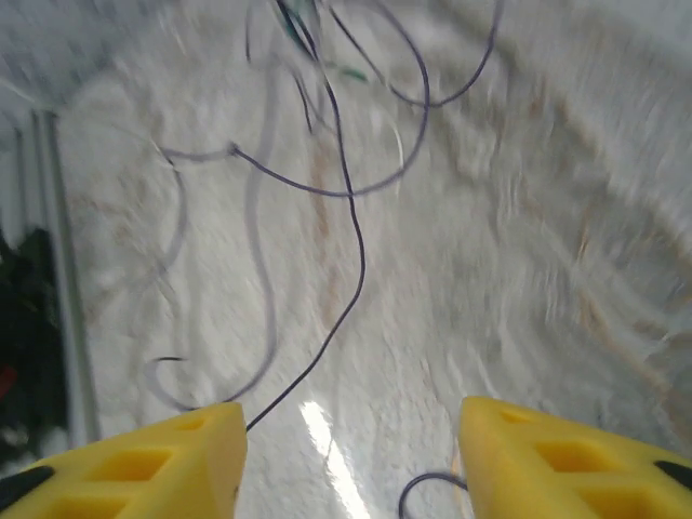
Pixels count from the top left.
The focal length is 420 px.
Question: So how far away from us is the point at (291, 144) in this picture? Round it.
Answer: Approximately 27 cm.

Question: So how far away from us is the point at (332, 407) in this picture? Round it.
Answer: Approximately 20 cm.

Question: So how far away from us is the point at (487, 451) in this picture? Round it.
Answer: Approximately 8 cm.

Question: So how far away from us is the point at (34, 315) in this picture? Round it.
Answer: Approximately 31 cm.

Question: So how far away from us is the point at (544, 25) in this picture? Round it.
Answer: Approximately 22 cm.

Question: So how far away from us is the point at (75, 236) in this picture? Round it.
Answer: Approximately 36 cm.

